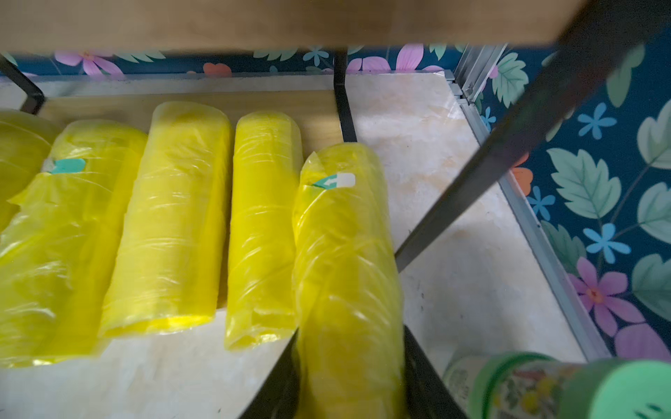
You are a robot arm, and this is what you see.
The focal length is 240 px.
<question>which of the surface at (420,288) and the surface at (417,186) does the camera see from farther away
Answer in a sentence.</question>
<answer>The surface at (417,186), it's more distant.</answer>
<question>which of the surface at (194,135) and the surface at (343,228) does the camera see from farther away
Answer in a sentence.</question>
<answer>The surface at (194,135), it's more distant.</answer>
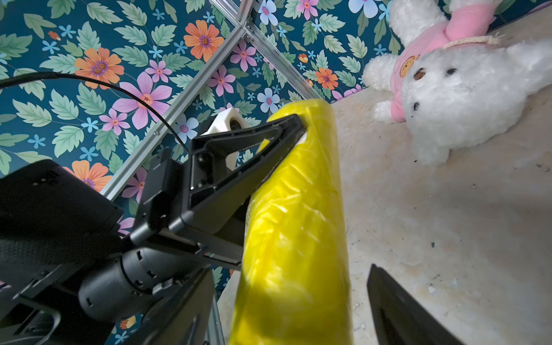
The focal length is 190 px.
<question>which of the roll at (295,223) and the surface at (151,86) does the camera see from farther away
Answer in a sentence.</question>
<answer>The surface at (151,86), it's more distant.</answer>
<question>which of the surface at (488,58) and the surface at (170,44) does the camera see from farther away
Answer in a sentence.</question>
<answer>The surface at (170,44), it's more distant.</answer>
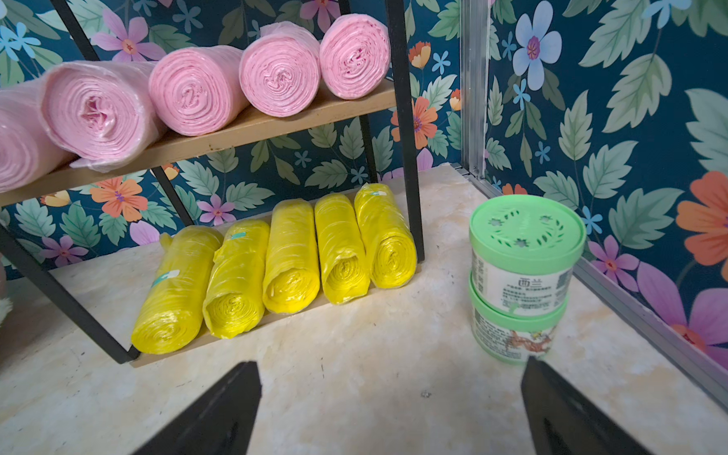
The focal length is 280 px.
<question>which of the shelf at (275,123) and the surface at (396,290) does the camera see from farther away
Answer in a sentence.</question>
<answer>The surface at (396,290), it's more distant.</answer>
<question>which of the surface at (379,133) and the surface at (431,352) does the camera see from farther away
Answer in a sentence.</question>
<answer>The surface at (379,133), it's more distant.</answer>
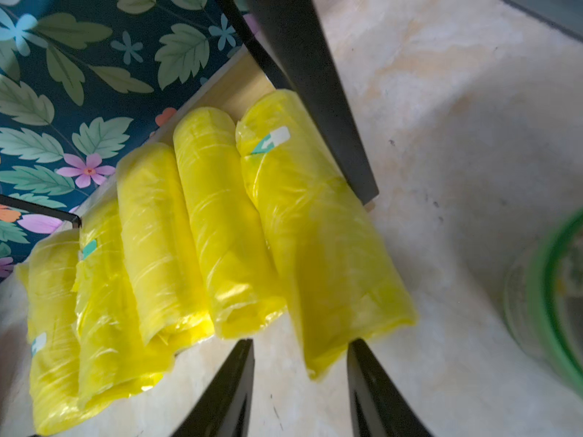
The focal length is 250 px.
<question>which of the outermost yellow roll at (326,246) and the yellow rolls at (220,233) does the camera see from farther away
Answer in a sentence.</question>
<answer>The yellow rolls, it's more distant.</answer>
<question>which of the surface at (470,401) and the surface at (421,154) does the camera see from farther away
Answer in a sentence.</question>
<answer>The surface at (421,154), it's more distant.</answer>
